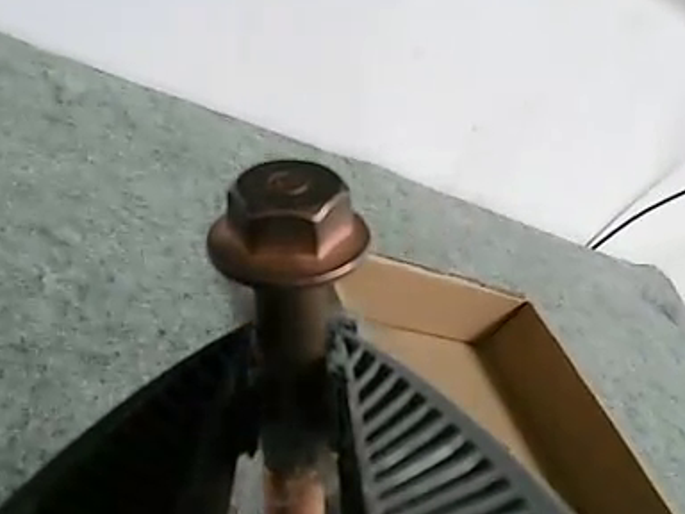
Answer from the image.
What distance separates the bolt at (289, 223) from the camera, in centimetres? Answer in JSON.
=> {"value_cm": 10.8}
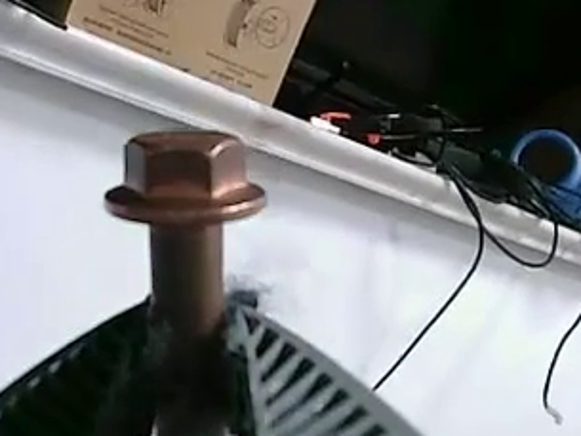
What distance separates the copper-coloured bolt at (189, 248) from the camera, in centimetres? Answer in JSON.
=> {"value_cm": 11.1}
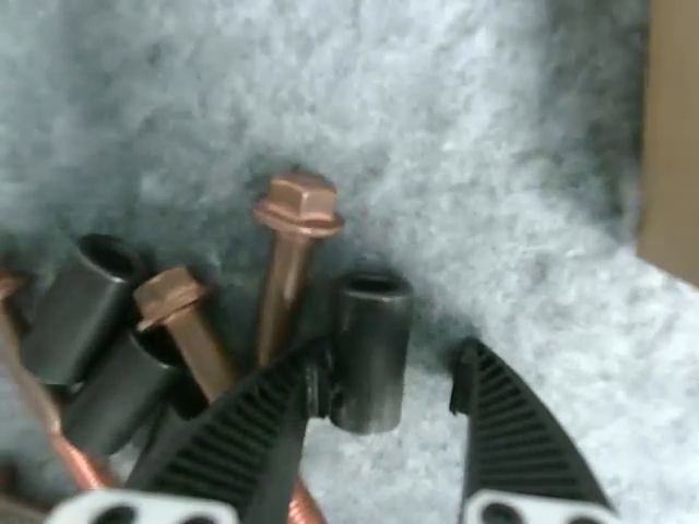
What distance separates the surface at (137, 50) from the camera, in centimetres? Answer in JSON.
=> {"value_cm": 11.0}
